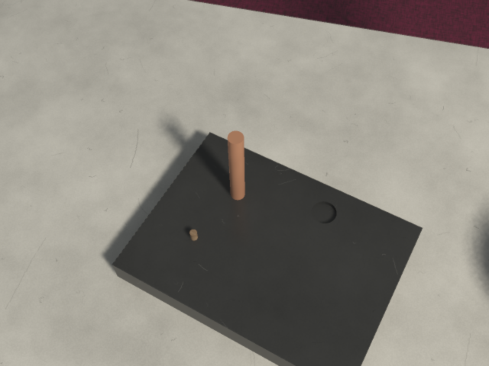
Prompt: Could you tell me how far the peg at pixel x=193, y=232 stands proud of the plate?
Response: 0.6 cm

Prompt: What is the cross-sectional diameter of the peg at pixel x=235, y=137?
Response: 0.9 cm

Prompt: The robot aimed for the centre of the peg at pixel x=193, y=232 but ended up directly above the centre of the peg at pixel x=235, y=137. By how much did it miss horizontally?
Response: 4.1 cm

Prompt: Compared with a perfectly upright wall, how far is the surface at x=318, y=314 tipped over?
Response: 90°

